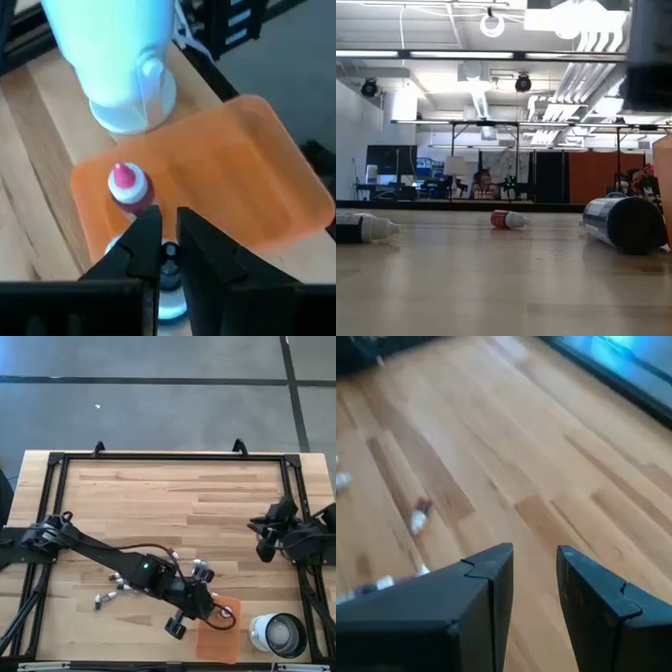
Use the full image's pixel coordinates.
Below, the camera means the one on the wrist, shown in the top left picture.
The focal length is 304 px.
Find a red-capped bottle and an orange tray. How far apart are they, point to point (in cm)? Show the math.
Red-capped bottle: at (129, 183), depth ≈ 20.9 cm
Orange tray: at (256, 177), depth ≈ 29.8 cm
Gap in the image plane ≈ 12.0 cm
Depth gap = 29.8 - 20.9 = 8.9 cm
Straight-line distance = √(gap in the image plane² + depth gap²) = √(12.0² + 8.9²) = 14.9 cm
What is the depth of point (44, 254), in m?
0.303
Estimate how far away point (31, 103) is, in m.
0.376
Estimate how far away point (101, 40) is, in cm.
21.6
